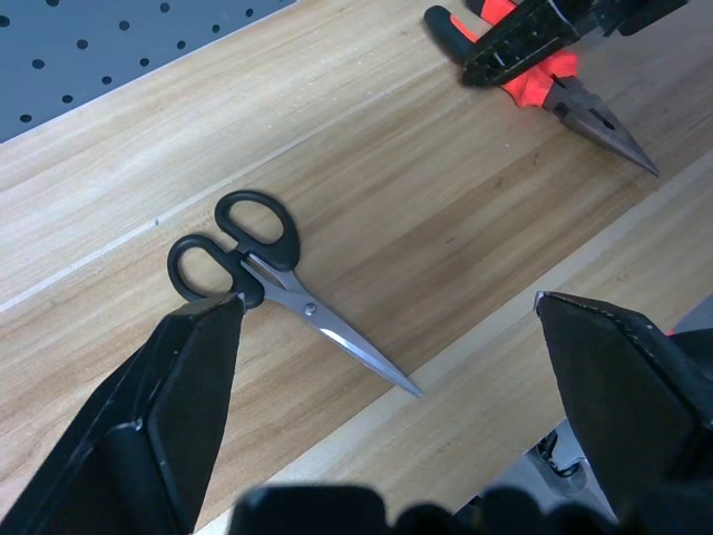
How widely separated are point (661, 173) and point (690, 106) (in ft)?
0.180

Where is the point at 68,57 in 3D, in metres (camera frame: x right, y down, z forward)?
(-0.152, -0.112, 0.227)

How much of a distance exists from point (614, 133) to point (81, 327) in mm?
291

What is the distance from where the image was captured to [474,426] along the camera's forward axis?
193 mm

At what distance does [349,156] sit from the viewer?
240 mm

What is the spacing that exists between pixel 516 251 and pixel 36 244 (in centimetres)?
24.3

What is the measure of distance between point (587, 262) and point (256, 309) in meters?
0.165

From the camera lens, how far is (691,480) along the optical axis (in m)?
0.062

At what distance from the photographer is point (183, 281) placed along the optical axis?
21.2cm

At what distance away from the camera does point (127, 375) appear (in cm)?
6.8

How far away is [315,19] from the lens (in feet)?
0.895

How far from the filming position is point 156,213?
0.742 ft

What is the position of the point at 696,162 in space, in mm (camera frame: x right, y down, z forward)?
(188, -61, 242)

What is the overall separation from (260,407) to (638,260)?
19.8cm

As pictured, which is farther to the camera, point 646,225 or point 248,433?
point 646,225

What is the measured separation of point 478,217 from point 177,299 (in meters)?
0.155

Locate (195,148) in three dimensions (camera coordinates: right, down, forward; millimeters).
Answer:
(-90, -67, 240)

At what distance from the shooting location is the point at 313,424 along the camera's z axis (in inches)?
7.58

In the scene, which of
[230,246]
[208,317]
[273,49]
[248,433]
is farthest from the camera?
[273,49]

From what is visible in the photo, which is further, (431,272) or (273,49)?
(273,49)

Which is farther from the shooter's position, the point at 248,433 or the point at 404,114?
the point at 404,114

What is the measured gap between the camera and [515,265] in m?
0.219

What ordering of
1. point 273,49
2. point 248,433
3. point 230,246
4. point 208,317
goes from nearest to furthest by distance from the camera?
point 208,317 → point 248,433 → point 230,246 → point 273,49
